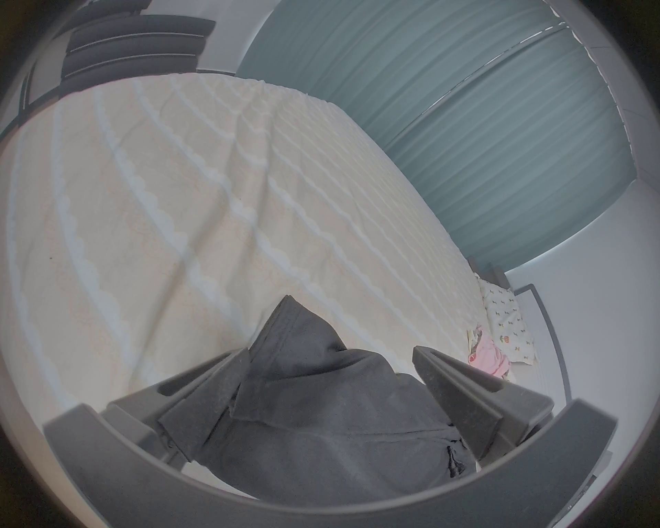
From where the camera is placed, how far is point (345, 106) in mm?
1149

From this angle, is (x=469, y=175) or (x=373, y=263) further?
(x=469, y=175)

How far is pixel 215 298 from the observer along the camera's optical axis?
0.131 m

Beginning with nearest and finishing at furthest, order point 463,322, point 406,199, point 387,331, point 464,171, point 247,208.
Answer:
point 247,208, point 387,331, point 463,322, point 406,199, point 464,171

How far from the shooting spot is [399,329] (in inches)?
10.59

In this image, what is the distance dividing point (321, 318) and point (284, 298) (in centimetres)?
4.3

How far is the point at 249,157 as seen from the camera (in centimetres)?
22.0

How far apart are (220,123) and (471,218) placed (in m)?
1.760

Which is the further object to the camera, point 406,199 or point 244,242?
point 406,199

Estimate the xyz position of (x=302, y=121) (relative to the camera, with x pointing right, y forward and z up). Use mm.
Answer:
(-76, 425, 407)

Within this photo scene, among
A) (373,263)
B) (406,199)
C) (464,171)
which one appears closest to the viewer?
(373,263)

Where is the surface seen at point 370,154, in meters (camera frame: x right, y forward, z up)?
(0.184, 0.698, 0.481)

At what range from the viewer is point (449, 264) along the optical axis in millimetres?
690

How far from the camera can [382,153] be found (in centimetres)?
91.1

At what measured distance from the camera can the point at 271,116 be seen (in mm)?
316

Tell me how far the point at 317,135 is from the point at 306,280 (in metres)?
0.445

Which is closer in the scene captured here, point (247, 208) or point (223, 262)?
point (223, 262)

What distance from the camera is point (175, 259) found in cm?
11.7

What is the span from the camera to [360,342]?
0.208 meters

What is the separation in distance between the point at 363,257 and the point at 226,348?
23.2cm

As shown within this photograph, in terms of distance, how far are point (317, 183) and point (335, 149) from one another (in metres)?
0.238

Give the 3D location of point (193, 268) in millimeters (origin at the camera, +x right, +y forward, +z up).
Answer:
(-114, 128, -4)

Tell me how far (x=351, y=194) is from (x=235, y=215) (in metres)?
0.265
